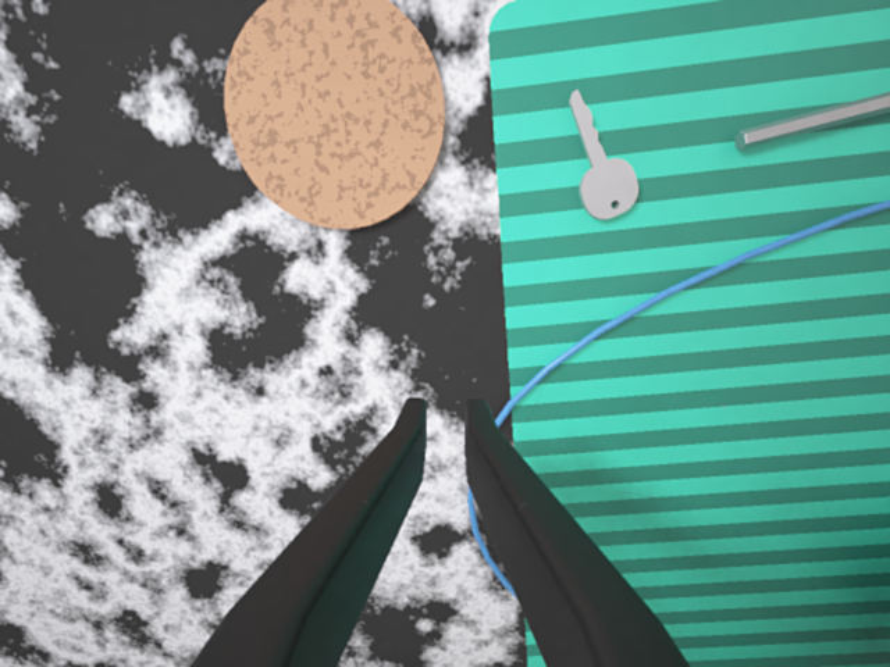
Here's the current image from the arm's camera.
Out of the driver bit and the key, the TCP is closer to the key.
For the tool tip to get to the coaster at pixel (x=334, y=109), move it 0.052 m left, 0.124 m up and 0.072 m forward.
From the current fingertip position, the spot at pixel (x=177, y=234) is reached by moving 0.141 m left, 0.067 m up and 0.077 m forward.
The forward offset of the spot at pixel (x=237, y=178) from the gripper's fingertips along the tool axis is 0.076 m.
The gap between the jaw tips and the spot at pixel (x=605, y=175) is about 0.140 m.
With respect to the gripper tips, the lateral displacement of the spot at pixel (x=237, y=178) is 0.105 m left.
